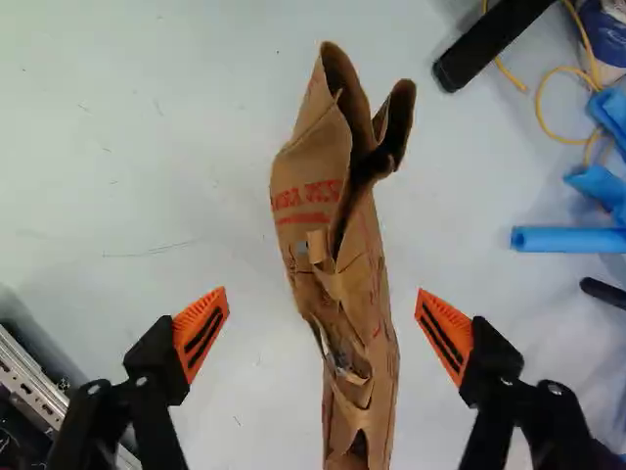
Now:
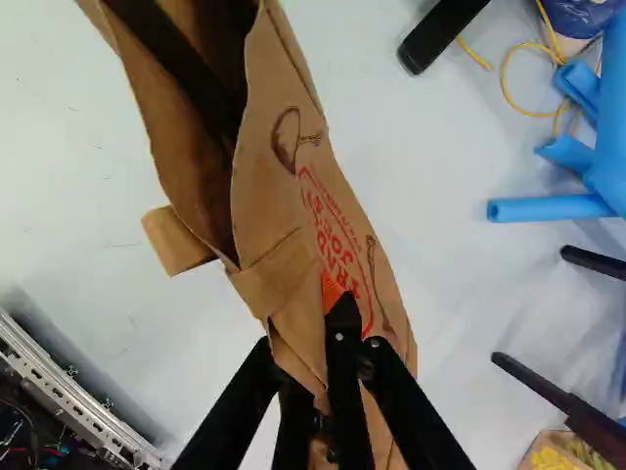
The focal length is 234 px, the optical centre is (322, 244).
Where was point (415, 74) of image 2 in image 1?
[449, 93]
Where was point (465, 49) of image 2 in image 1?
[501, 69]
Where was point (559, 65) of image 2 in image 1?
[596, 91]
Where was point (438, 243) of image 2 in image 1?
[458, 269]
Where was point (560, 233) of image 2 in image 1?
[582, 265]
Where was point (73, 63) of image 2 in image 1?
[84, 57]
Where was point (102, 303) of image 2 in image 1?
[99, 314]
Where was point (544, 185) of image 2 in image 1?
[571, 215]
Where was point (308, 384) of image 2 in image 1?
moved
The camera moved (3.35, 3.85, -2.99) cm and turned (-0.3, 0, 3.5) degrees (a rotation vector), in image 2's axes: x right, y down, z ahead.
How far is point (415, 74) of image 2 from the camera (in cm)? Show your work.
Same point in image 1: (449, 93)
Lens distortion: small
With the camera's turn undone = (449, 93) rotated by (0.3, 0, -3.5) degrees = (440, 84)
Shift in x = 440 - 415 = 25 px
Pixels from centre = 440 - 322 = 118 px
Depth = (focal length * move right - pixels from centre * move ahead) / shift = (234 * 3.35 - 118 * (-2.99)) / 25 = (783.9 - (-352.82)) / 25 = 1136.72 / 25 = 45.5 cm
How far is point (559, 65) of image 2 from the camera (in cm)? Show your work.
Same point in image 1: (596, 91)
Lens distortion: too large to triangulate
Depth by eye: about 51.0 cm
